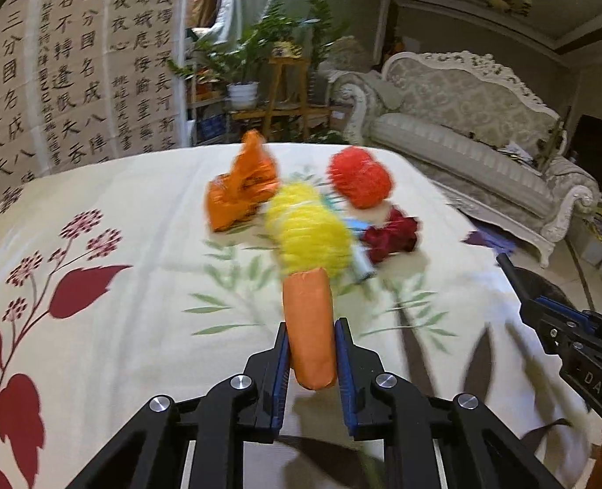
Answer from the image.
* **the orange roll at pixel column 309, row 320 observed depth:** 105 mm
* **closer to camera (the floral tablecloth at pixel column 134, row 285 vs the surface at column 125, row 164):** The floral tablecloth at pixel column 134, row 285
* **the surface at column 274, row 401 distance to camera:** 69 mm
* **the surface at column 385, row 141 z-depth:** 1538 mm
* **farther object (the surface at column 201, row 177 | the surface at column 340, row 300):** The surface at column 201, row 177
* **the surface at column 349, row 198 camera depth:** 280 mm
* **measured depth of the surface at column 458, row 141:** 1321 mm
